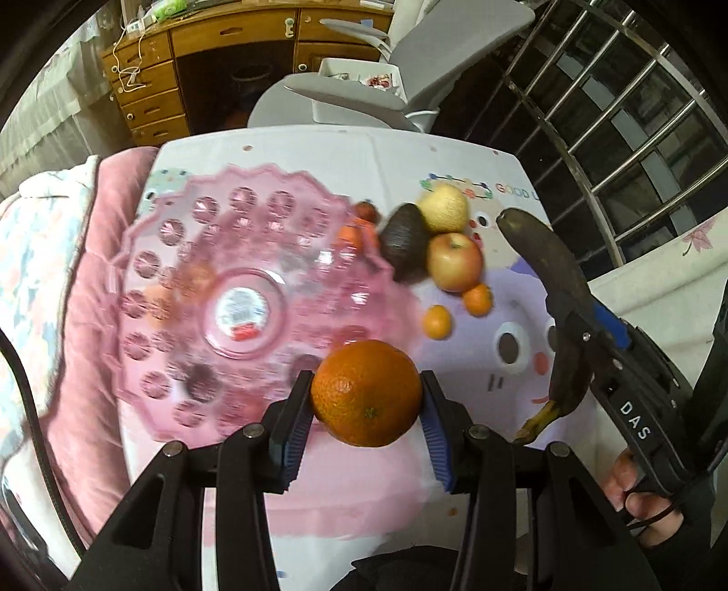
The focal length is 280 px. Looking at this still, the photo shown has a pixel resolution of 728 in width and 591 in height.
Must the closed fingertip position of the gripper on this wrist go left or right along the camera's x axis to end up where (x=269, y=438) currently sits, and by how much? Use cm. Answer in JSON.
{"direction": "left", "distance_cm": 2.8}

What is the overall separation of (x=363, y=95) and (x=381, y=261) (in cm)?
38.5

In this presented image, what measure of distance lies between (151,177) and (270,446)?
1.428 ft

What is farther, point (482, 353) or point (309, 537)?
point (482, 353)

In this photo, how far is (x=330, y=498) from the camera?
237 millimetres

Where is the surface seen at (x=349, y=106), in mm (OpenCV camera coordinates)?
(-25, -379, 426)

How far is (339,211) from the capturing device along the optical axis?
0.256m

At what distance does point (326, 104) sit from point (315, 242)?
52.2cm

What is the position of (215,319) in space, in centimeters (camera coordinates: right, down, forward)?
(-15.3, 1.2, 26.4)

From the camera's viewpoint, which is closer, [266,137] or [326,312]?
[326,312]

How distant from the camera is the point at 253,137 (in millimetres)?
345

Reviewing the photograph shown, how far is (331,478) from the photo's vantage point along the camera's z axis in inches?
9.59

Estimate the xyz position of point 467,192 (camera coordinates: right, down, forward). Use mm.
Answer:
(162, -180, 388)

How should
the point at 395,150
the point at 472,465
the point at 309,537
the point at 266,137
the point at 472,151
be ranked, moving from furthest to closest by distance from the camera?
the point at 472,151 → the point at 395,150 → the point at 266,137 → the point at 309,537 → the point at 472,465

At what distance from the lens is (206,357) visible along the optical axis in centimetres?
25.2

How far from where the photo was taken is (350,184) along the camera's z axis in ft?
1.137

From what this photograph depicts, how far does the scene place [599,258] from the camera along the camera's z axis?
42.0 centimetres

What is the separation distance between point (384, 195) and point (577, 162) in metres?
0.497

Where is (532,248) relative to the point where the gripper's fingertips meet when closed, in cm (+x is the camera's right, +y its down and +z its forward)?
(10.8, -7.3, 2.1)

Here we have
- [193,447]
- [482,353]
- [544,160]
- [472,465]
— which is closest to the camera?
[472,465]

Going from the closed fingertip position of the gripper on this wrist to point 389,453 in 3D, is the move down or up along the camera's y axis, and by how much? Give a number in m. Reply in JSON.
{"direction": "down", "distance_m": 0.116}

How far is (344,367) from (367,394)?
0.043 feet

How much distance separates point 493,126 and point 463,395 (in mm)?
814

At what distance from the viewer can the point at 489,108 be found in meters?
0.651

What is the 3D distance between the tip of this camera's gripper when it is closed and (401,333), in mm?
176

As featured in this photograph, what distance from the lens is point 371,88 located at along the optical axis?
41.1 cm

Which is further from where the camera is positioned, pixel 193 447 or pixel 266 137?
pixel 266 137
